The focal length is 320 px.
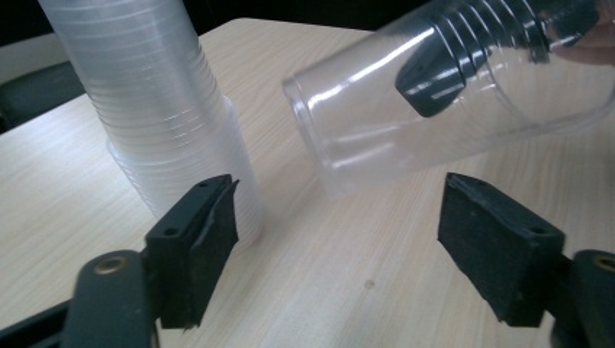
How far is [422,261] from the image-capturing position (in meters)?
0.205

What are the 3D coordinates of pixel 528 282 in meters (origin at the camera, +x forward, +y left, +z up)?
(0.069, -0.049, -0.024)

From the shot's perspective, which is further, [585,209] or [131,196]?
[131,196]

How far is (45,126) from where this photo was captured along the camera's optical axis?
0.371 m

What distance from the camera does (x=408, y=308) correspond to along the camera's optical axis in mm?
185

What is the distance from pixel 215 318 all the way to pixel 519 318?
16.6cm

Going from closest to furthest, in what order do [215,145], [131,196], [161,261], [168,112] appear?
[161,261] < [168,112] < [215,145] < [131,196]

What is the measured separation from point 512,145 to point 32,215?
1.381 feet

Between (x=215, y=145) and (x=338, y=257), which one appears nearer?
(x=215, y=145)

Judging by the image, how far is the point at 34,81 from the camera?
102.8cm

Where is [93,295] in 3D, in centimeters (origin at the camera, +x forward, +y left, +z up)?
(5.7, 3.9, -2.2)

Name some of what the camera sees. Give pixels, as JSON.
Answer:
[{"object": "single cup", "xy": [450, 109]}]

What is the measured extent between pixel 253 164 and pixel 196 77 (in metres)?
0.144

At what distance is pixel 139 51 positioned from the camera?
0.130m

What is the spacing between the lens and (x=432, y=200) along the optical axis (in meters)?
0.241

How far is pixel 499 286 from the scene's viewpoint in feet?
0.248

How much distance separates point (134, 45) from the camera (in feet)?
0.420

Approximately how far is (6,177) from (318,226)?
0.312m
